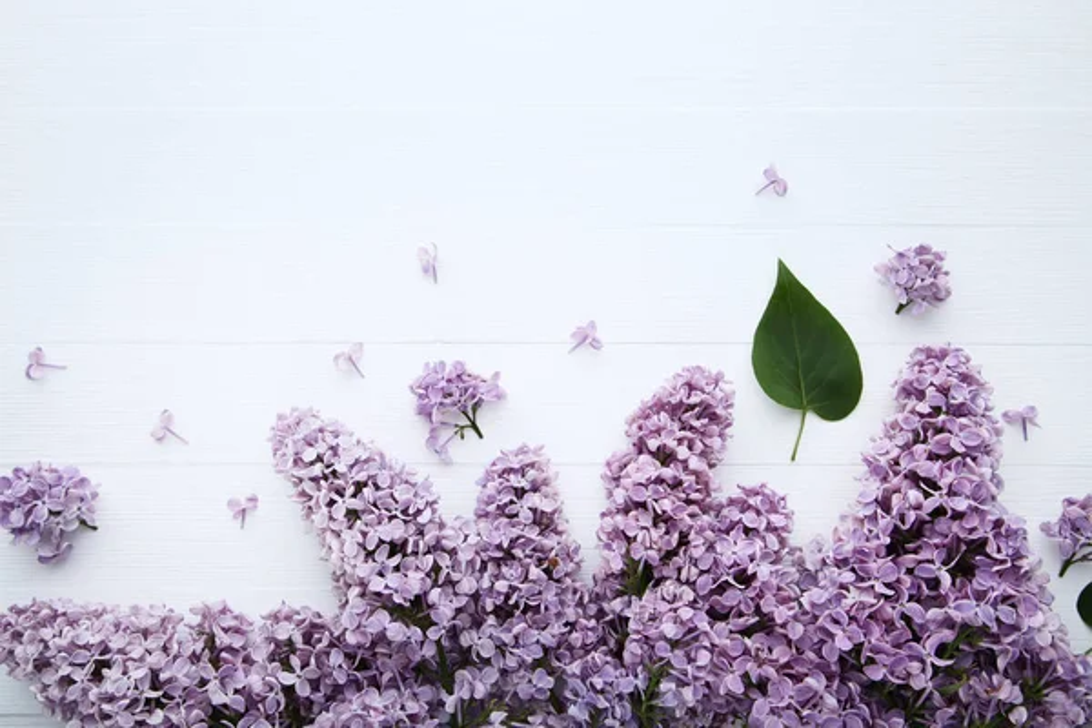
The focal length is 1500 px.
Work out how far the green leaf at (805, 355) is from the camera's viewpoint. about 63.3 centimetres
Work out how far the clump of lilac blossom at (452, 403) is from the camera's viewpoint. about 62.1 centimetres
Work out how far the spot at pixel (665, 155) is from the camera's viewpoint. about 64.7 centimetres
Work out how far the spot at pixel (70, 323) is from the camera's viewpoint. about 64.3 centimetres
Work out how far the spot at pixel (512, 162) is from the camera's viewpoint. about 64.7 centimetres
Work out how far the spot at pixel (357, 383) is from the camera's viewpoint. about 63.6 centimetres
